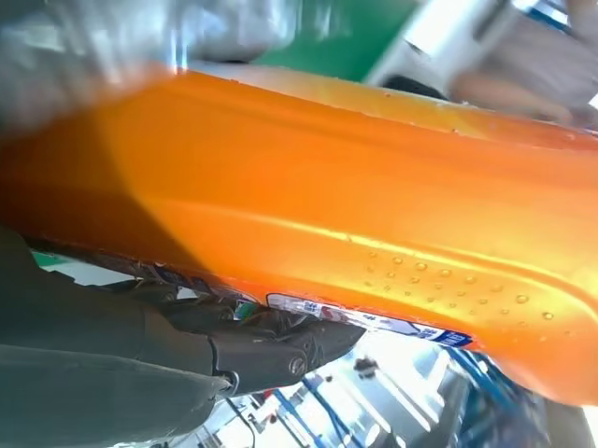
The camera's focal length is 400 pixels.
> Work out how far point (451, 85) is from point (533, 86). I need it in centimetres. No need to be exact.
About 24 centimetres apart.
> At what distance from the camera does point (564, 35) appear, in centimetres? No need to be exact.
112 centimetres from the camera.
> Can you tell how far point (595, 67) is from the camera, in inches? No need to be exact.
45 inches, roughly.
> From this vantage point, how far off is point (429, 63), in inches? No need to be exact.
The depth is 35 inches.
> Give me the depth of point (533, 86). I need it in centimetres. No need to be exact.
The depth is 115 centimetres.
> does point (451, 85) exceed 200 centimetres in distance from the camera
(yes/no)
no
